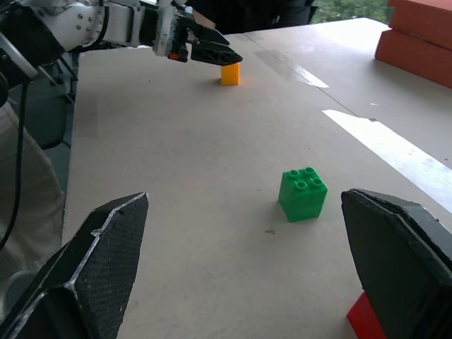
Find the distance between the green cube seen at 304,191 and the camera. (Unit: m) I'd say 0.236 meters.
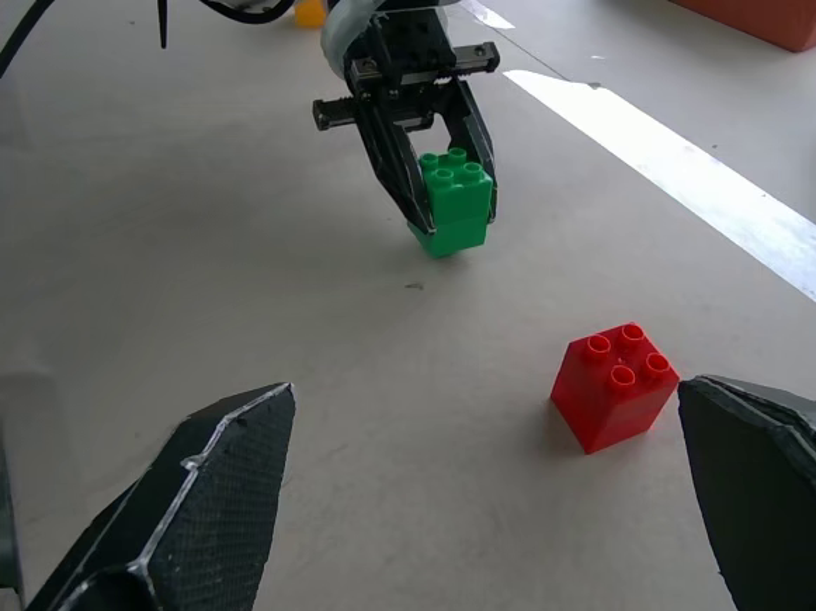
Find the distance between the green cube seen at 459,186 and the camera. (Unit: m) I'd say 0.250 meters.
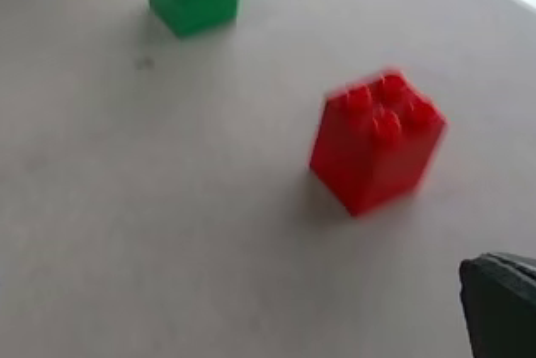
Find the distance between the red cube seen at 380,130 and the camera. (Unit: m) I'd say 0.215 meters.
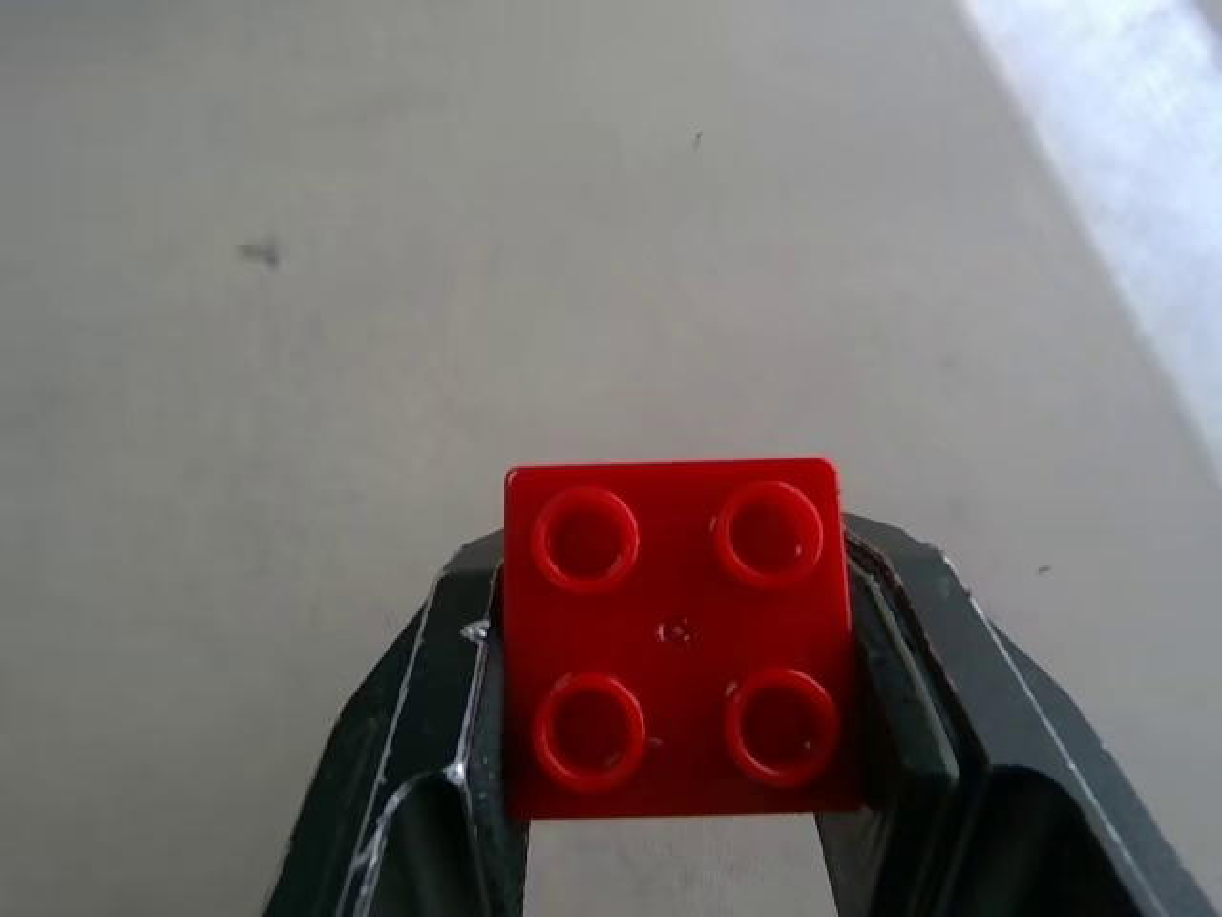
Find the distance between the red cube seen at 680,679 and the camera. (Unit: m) I'd say 0.068 meters.
